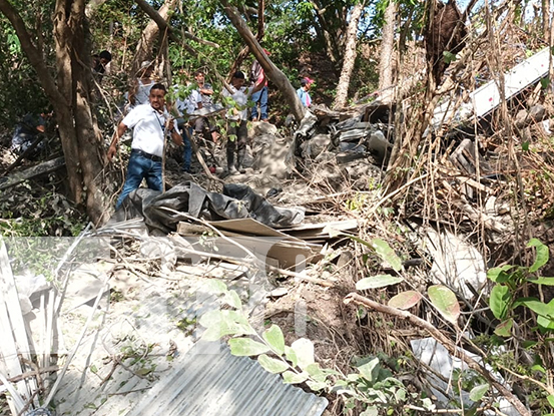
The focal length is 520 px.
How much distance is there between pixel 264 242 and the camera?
3794mm

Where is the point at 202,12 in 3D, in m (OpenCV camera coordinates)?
(-0.67, -1.77, 4.68)

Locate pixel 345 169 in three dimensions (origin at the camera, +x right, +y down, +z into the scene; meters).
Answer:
(0.68, -0.38, 5.13)

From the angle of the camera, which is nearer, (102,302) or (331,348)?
(331,348)

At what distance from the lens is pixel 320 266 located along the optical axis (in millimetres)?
3632

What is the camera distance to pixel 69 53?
15.9 feet

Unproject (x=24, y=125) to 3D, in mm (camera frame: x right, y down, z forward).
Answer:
(-2772, -905, 5798)

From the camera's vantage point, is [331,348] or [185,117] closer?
[331,348]

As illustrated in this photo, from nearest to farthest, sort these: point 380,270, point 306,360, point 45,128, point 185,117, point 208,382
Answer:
point 306,360
point 208,382
point 380,270
point 185,117
point 45,128

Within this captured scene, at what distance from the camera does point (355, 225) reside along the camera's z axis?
3.78 m

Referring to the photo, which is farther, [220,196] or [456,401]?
[220,196]

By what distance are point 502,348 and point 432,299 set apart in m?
1.14

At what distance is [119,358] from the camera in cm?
299

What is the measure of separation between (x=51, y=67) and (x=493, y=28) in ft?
15.0

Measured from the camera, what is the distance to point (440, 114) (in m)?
3.65

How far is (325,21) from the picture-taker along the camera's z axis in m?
13.1

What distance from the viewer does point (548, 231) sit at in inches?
128

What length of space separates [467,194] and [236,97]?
125 inches

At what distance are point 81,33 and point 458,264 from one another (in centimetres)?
410

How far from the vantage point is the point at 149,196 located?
14.1 feet

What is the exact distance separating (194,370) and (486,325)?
71.5 inches

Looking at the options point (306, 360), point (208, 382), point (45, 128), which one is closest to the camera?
point (306, 360)

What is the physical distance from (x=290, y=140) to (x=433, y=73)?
2.99 metres
